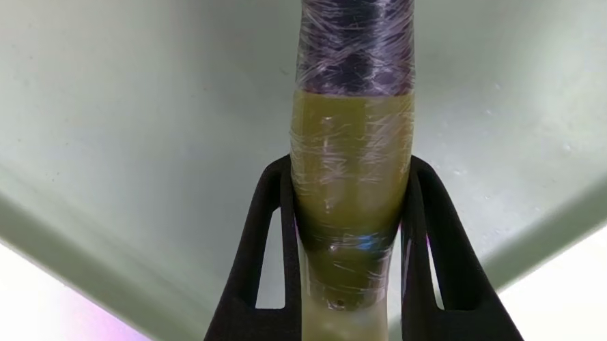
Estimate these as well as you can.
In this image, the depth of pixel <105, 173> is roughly 16 centimetres.
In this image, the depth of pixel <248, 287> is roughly 8 centimetres.
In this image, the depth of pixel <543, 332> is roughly 19 centimetres.
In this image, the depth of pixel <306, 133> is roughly 10 centimetres.
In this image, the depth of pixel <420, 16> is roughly 13 centimetres.
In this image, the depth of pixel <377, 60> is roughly 9 centimetres.
